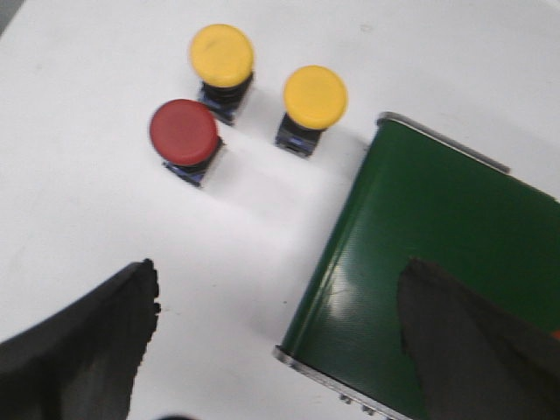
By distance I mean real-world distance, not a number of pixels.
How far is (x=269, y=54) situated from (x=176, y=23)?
7.5cm

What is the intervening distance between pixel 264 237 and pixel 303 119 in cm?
10.1

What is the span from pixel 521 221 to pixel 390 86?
14.2 cm

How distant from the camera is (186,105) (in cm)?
24.6

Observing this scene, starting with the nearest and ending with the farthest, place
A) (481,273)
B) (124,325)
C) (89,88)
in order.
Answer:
(124,325) → (481,273) → (89,88)

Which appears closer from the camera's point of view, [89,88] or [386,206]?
[386,206]

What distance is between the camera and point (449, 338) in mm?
94

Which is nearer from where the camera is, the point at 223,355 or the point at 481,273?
the point at 481,273

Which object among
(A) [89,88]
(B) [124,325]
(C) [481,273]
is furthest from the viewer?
(A) [89,88]

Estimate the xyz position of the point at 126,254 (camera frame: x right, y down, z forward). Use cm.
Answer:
(-10.8, 4.5, 30.3)

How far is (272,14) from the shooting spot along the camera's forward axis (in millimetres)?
342

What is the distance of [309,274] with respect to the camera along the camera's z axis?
0.311 metres

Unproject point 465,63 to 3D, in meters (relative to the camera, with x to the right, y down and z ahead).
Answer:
(0.150, -0.103, 0.349)

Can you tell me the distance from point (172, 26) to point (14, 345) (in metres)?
0.305

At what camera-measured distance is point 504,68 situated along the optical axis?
13.83 inches

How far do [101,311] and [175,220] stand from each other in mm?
225

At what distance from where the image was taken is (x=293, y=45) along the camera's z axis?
1.112ft

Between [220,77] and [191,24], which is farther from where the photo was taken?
[191,24]

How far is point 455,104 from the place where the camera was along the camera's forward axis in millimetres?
342

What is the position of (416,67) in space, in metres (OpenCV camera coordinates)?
(0.108, -0.098, 0.345)

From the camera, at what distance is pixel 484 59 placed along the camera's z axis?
1.152ft

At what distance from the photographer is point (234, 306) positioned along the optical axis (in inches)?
11.94

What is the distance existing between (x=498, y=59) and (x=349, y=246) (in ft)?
0.728
